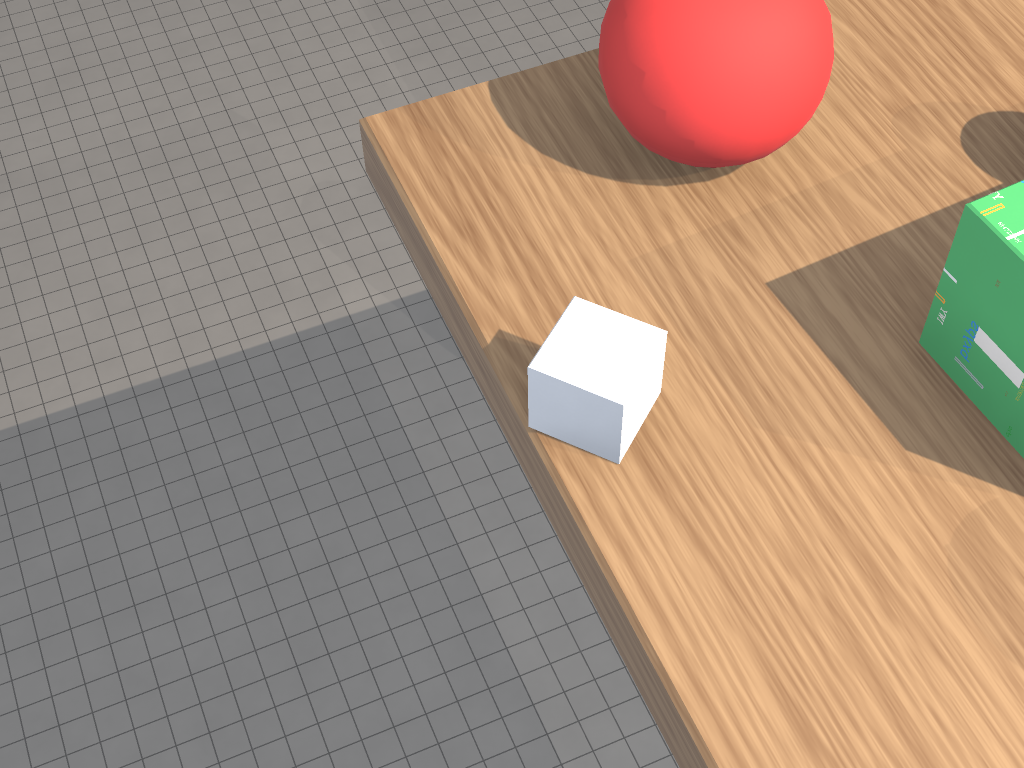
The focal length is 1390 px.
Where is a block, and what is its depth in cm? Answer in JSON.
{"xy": [596, 379], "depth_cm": 39.6}
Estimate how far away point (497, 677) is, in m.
1.35
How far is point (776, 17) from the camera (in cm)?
43.7
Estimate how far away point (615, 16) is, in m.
0.46
